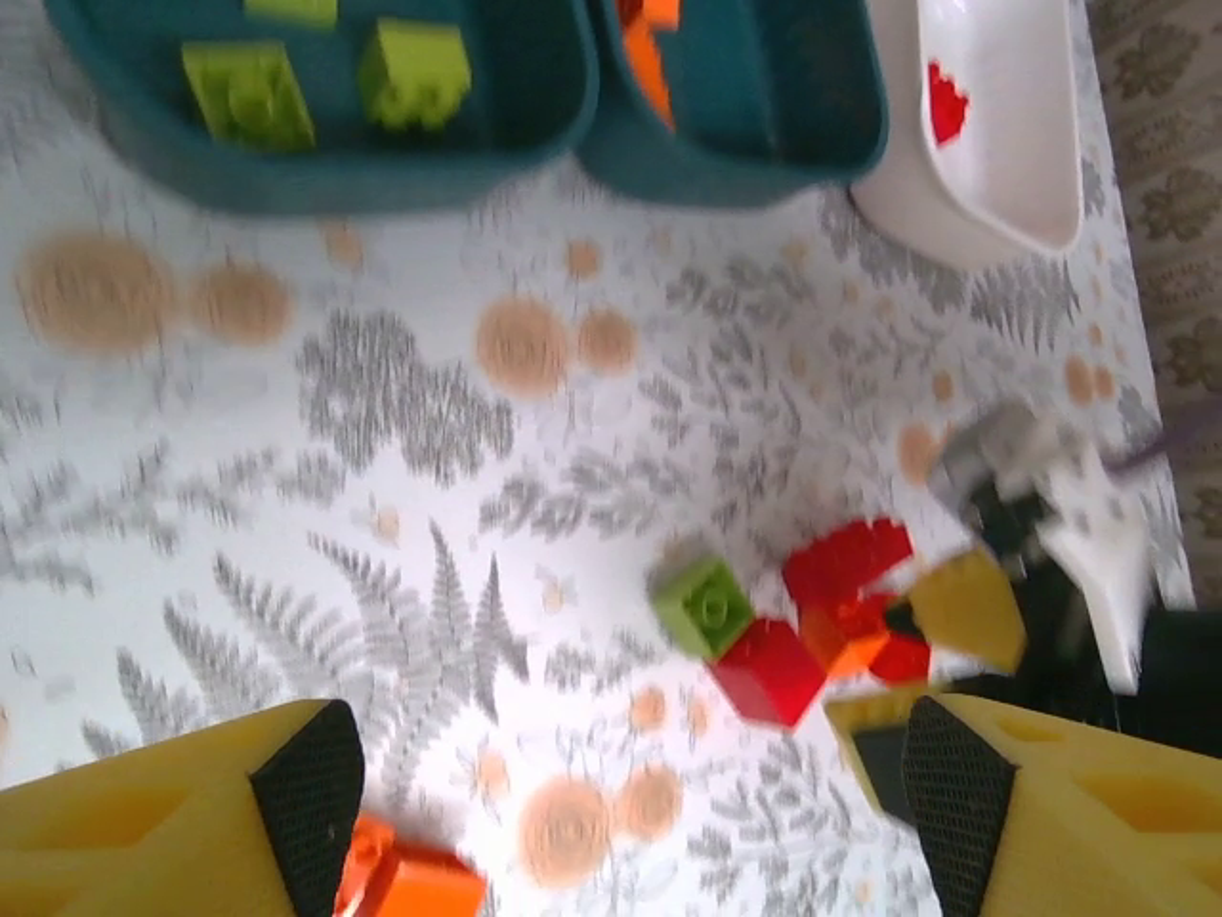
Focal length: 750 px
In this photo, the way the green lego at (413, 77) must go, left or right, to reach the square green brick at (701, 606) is right.
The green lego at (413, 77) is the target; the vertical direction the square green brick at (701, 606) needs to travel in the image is up.
